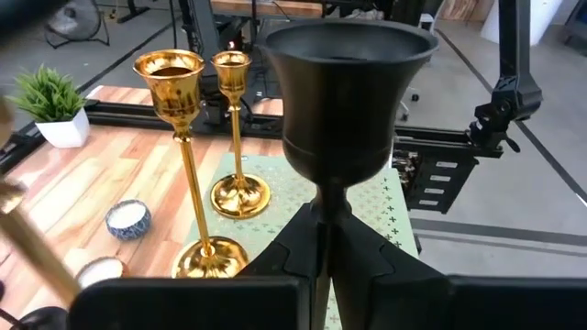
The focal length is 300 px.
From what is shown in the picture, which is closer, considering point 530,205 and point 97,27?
point 530,205

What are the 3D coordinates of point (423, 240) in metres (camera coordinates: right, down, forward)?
(0.720, 0.411, 1.667)

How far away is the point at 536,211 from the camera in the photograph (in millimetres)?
1869

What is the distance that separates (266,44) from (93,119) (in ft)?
2.703

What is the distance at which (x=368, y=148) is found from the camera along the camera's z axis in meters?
0.079

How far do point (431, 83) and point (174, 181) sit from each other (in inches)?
133.86

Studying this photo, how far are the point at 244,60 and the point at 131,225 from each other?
0.358 metres

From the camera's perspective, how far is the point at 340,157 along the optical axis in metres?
0.079

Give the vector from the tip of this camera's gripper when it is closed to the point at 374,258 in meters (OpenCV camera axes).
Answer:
(0.007, 0.001, -0.044)

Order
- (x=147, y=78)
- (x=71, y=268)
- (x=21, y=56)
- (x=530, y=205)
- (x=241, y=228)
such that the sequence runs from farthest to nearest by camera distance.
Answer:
(x=21, y=56) > (x=530, y=205) > (x=71, y=268) > (x=241, y=228) > (x=147, y=78)

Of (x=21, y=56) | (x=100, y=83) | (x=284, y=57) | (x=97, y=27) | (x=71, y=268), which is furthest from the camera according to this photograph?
(x=97, y=27)

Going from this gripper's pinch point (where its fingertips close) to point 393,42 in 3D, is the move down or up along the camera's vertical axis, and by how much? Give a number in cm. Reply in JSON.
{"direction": "up", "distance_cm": 5.7}

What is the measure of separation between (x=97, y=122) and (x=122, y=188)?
27.1 centimetres

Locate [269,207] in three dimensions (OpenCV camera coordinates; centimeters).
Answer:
(-3.3, 4.9, 36.6)

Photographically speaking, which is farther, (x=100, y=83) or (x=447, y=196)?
(x=100, y=83)

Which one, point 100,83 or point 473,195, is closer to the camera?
point 473,195

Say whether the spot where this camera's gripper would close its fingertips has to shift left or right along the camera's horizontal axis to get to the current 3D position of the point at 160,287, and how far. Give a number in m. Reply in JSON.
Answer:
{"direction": "left", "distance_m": 0.026}

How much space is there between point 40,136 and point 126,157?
0.696 feet

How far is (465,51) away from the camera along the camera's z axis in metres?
4.218

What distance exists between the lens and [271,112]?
0.810m

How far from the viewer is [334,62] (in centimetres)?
6.4

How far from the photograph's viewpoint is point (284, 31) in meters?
0.089

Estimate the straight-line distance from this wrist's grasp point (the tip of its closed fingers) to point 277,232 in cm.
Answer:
23.8

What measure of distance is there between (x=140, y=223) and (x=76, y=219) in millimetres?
135

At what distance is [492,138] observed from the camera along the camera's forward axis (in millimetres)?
674

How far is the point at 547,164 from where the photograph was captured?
7.413ft

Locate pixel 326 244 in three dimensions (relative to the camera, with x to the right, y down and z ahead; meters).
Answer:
(0.009, 0.024, 0.092)
